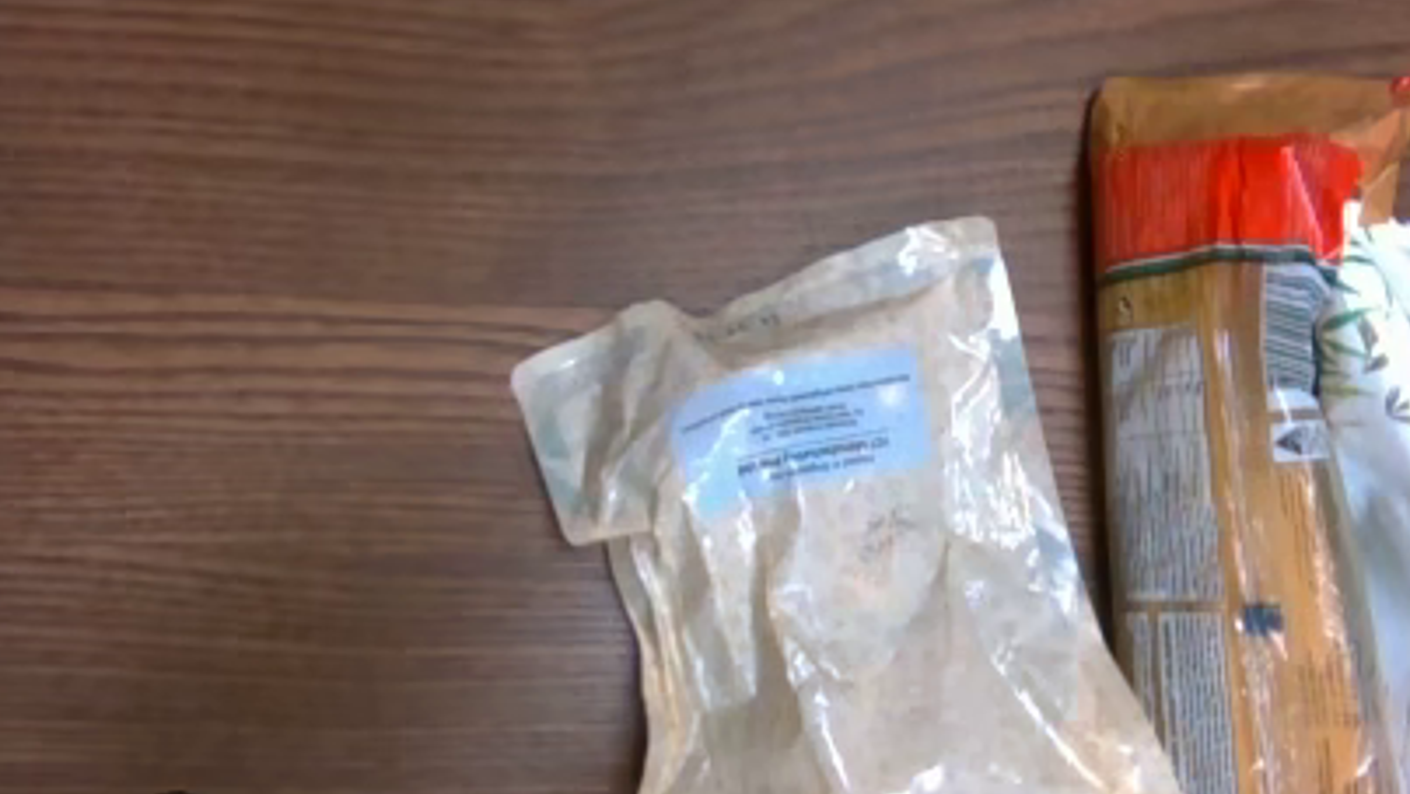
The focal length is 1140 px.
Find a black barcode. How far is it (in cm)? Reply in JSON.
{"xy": [1292, 278], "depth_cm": 31.3}
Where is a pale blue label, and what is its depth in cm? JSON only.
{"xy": [823, 417], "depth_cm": 31.2}
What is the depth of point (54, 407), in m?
0.304
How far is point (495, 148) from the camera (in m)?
0.336
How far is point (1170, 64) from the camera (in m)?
0.384
